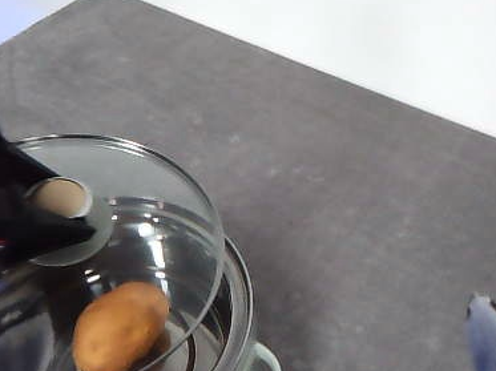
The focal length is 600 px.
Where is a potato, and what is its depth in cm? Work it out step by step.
Location: (119, 327)
Edges: (93, 302), (143, 355)
Size in pixels = √((143 − 93)² + (355 − 302)²) = 73 px
True size ≈ 6.3 cm
Distance = focal length × true size / size in pixels = 600 × 6.3 / 73 = 51.8 cm
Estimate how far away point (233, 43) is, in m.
0.974
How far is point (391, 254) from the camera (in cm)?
68.8
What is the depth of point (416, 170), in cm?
77.8
